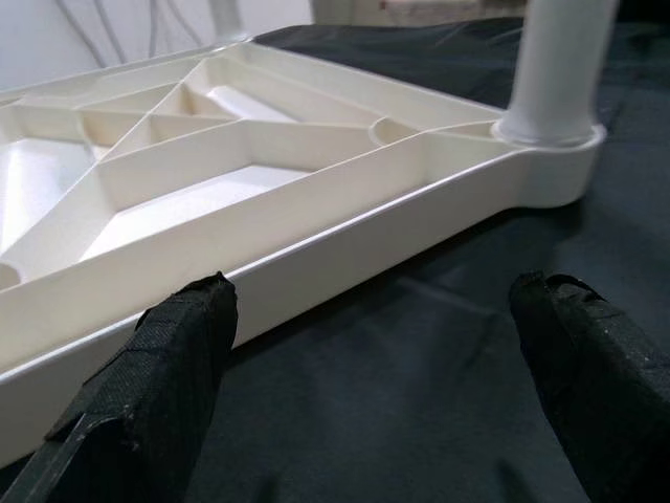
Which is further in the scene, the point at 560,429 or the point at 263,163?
the point at 263,163

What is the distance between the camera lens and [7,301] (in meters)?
0.14

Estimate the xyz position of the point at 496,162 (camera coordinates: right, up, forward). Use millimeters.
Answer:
(70, 37, 187)

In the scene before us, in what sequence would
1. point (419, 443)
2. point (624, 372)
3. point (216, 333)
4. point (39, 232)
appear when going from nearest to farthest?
1. point (624, 372)
2. point (216, 333)
3. point (419, 443)
4. point (39, 232)

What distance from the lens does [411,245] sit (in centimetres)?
18.6

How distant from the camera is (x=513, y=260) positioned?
0.19 metres

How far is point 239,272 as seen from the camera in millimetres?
141

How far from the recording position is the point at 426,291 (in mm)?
180

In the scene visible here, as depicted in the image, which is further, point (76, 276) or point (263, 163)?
point (263, 163)

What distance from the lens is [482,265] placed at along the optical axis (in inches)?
7.47

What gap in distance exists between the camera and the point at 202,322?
8.3 centimetres

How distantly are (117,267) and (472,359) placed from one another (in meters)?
0.14

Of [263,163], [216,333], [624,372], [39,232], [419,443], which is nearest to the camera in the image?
[624,372]

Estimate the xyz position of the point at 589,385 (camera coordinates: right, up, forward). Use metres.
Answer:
(0.043, -0.023, 0.073)

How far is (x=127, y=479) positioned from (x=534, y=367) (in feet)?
0.26

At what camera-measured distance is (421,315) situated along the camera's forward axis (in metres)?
0.17

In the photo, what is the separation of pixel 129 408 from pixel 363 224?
11.4cm

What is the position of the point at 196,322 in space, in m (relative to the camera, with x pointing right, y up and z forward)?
(-0.027, -0.014, 0.080)

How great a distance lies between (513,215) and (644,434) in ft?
0.55

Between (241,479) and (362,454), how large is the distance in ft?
0.12

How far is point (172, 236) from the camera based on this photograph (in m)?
0.16

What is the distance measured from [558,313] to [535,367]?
0.70 inches

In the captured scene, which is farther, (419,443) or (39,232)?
(39,232)
